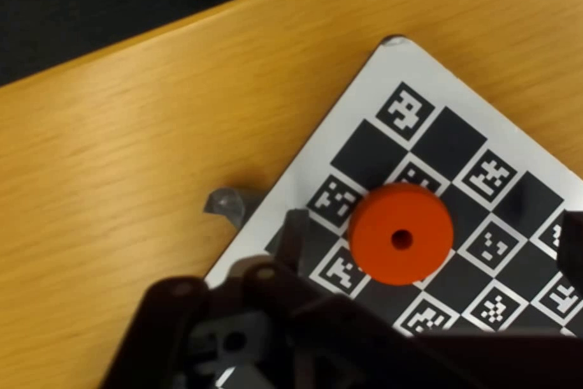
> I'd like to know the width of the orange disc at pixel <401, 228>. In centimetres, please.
3.6
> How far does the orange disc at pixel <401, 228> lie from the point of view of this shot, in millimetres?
160
